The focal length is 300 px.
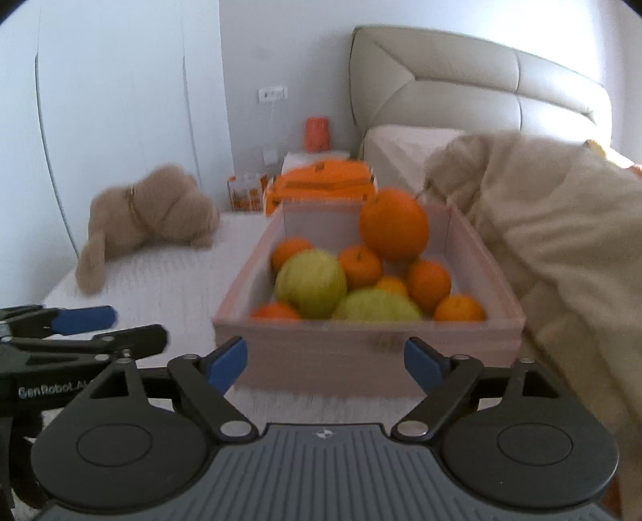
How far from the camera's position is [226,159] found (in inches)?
62.39

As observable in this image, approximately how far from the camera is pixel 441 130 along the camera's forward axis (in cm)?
121.6

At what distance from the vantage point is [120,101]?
2.142 ft

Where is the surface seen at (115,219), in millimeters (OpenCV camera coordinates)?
(-290, -72, 333)

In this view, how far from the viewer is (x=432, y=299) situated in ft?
0.774

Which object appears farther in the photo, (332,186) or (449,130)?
(449,130)

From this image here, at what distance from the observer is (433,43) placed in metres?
1.101

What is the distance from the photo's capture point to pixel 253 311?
0.217 metres

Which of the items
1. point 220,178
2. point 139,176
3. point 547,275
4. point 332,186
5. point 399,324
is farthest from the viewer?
point 220,178

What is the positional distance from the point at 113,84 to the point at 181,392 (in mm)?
1006

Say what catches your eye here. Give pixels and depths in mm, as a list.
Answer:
- beige blanket [562,225]: 182 mm
- orange tissue pack [321,182]: 381 mm
- tan plush dog [149,225]: 364 mm
- large orange [393,231]: 261 mm

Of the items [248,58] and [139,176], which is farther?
[248,58]

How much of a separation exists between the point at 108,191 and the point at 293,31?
1.483m

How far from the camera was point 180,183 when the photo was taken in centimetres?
35.6

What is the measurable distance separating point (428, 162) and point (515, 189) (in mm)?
143

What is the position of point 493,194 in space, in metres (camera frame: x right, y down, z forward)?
(0.181, -0.083, 0.279)

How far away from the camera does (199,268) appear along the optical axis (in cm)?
34.7

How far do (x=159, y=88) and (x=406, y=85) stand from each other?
1.119 metres
